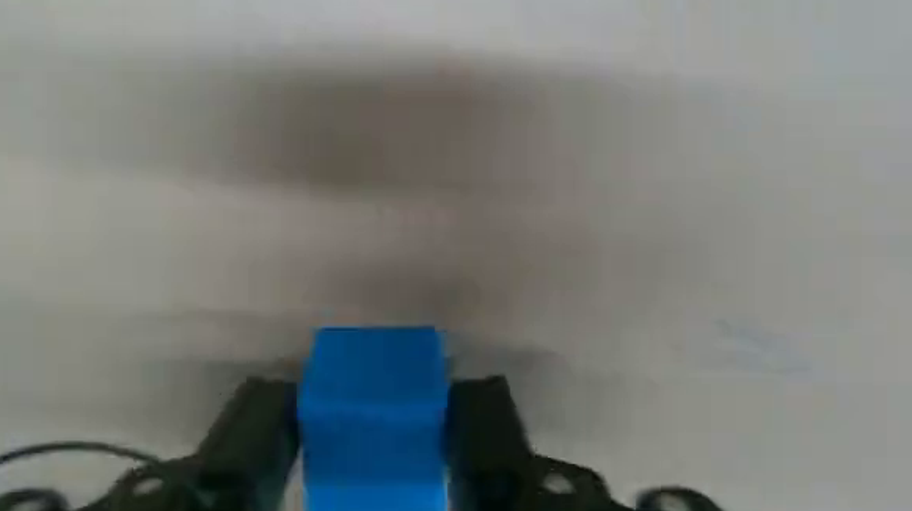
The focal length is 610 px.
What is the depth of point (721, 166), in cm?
15.8
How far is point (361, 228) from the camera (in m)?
0.161
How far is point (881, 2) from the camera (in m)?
0.145
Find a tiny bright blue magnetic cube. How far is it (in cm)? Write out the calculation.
Pixel: (374, 419)
Opposite edges: (300, 423), (445, 423)
Size in pixels = 445 - 300 = 145 px
Physical size ~ 3.1 cm
Depth = focal length * physical size / size in pixels = 610 * 3.1 / 145 = 13.0 cm
